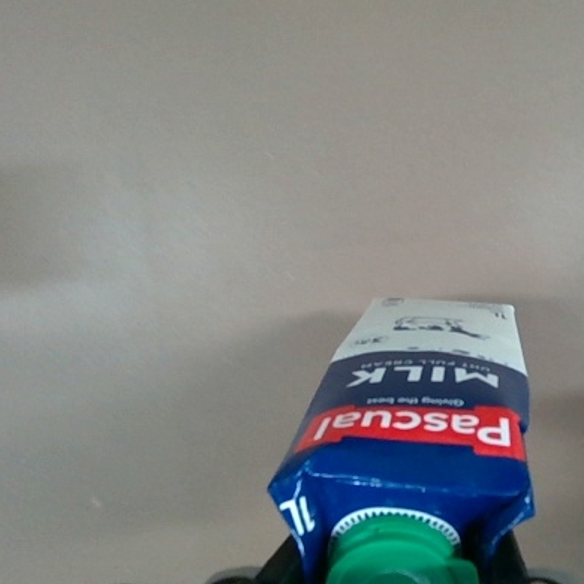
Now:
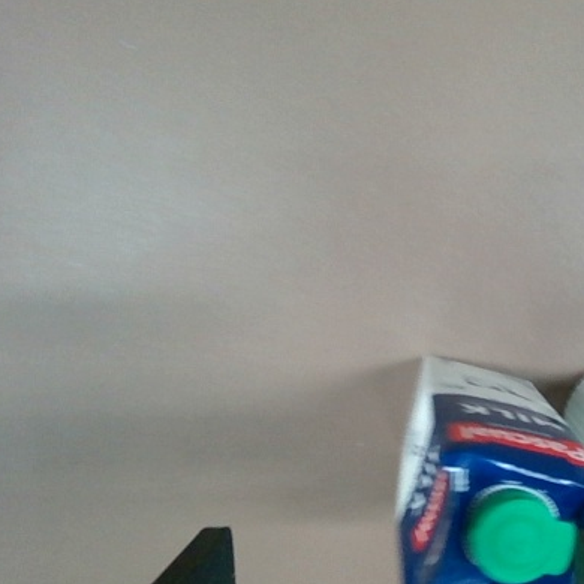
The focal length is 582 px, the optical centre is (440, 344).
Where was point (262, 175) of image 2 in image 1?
[401, 264]
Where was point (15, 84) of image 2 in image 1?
[167, 203]
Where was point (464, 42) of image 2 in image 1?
[576, 127]
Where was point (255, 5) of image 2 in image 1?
[385, 110]
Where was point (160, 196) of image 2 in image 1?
[307, 292]
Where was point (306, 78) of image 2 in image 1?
[436, 172]
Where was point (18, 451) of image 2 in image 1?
[182, 547]
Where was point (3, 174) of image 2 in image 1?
[158, 287]
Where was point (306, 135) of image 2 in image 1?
[439, 223]
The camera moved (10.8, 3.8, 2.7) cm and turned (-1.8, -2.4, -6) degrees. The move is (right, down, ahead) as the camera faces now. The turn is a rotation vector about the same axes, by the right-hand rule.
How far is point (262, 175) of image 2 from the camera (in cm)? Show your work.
Match in image 1: (401, 264)
Lens distortion: small
Corrected for the turn = (401, 264) rotated by (1.8, 2.4, 6) degrees = (435, 243)
Parallax in x = 435 − 262 = 173 px
Pixels from centre = 435 − 440 = -5 px
Depth = (focal length × move right − pixels from centre × move ahead) ÷ parallax = (582 × 10.8 − (-5) × 2.7) ÷ 173 = (6285.6 − (-13.5)) ÷ 173 = 6299.1 ÷ 173 = 36.4 cm
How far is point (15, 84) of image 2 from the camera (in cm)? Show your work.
Match in image 1: (167, 203)
Lens distortion: small
Corrected for the turn = (167, 203) rotated by (1.8, 2.4, 6) degrees = (211, 160)
Parallax in x = 211 − 15 = 196 px
Pixels from centre = 211 − 440 = -229 px
Depth = (focal length × move right − pixels from centre × move ahead) ÷ parallax = (582 × 10.8 − (-229) × 2.7) ÷ 196 = (6285.6 − (-618.3)) ÷ 196 = 6903.9 ÷ 196 = 35.2 cm
